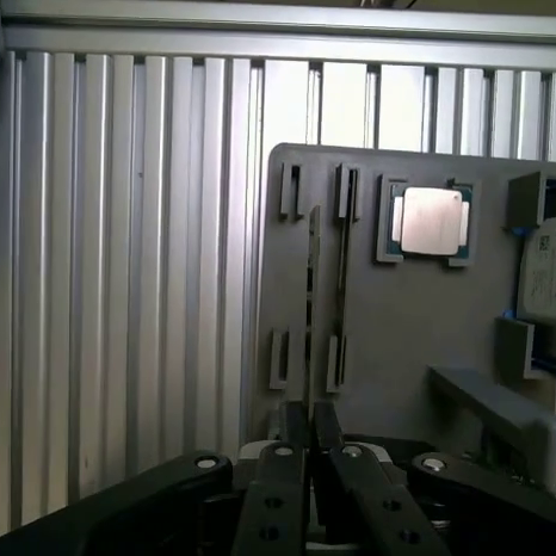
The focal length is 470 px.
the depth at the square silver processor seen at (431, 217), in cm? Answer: approx. 30.1 centimetres
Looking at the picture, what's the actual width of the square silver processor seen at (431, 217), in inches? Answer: approx. 1.9 inches
